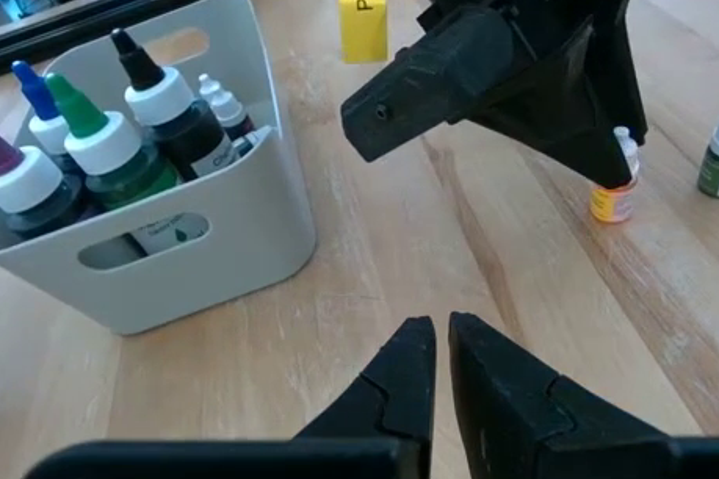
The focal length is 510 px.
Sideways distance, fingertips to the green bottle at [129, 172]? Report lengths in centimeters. 12.3 cm to the left
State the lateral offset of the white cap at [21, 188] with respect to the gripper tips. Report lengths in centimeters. 16.2 cm to the left
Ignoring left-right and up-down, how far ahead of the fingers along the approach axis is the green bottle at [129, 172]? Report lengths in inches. 4.7 in
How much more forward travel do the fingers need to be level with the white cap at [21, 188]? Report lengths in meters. 0.104 m
